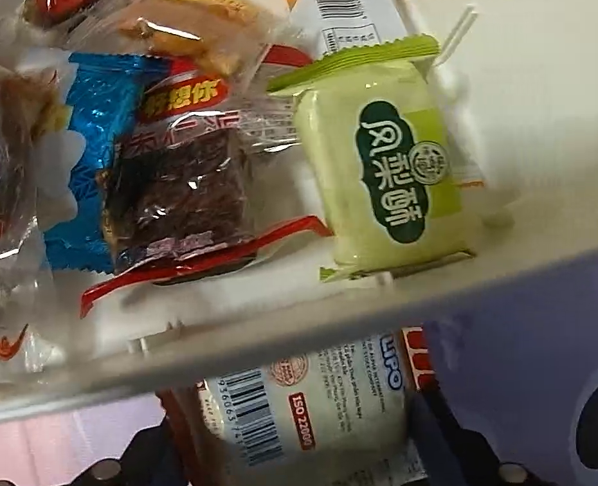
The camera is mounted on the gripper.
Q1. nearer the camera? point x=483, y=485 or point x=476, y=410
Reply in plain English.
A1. Closer: point x=483, y=485

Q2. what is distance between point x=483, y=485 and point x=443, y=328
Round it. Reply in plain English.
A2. It's about 0.05 m.

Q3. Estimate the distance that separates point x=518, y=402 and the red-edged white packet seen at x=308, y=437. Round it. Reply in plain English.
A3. They're about 0.07 m apart.

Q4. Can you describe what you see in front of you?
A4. A white plastic tray or container holds several individually wrapped snacks, including a pale green packet with Chinese writing, a blue packet and a dark brown snack in clear wrapping. In front of its edge, a pale packet marked LIPO with a barcode sits between dark gripper fingers. The surface behind is purple, with a pinkish area at the lower left.

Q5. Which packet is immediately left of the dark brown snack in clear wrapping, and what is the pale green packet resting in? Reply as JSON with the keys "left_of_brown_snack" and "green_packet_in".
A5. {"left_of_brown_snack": "shiny blue packet", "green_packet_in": "white plastic tray or container"}

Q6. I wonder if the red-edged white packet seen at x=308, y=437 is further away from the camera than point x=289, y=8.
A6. No.

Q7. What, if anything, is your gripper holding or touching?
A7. It appears to be holding a pale packet with red edges and a barcode, marked LIPO.

